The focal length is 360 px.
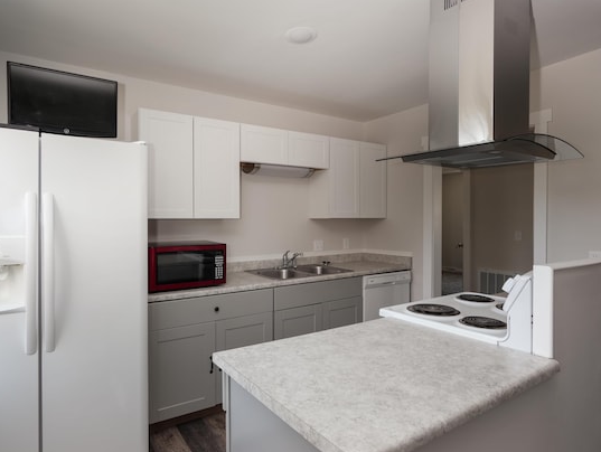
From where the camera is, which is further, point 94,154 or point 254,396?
point 94,154

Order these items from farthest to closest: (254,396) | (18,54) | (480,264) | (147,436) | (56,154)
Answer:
(480,264) > (18,54) > (147,436) > (56,154) > (254,396)

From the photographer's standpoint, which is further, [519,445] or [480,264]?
[480,264]

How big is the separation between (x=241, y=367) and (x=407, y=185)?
3.01m

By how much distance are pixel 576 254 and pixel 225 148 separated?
2.62 m

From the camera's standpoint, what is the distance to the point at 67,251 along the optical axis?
5.48 ft

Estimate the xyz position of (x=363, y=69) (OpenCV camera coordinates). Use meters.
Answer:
(0.46, -1.15, 2.71)

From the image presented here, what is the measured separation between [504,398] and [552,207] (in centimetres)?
216

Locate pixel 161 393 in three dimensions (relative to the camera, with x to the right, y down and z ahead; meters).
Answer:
(-0.90, 1.07, 2.31)

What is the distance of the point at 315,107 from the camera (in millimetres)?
3595

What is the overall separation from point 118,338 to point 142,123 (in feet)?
4.66

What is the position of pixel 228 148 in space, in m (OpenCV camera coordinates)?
(-0.57, -0.62, 2.85)

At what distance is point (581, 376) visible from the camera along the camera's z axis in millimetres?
1490

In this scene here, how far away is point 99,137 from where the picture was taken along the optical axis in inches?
82.0

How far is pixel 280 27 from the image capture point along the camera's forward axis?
6.78 feet

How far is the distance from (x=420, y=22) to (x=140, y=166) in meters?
1.72

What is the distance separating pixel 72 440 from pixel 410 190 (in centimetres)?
331

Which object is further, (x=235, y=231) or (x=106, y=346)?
(x=235, y=231)

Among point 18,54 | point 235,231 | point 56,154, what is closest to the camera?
point 56,154

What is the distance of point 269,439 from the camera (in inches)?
44.4

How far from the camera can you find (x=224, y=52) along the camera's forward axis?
235 cm

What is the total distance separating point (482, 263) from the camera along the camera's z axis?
545 centimetres

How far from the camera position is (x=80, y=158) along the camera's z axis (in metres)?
1.69
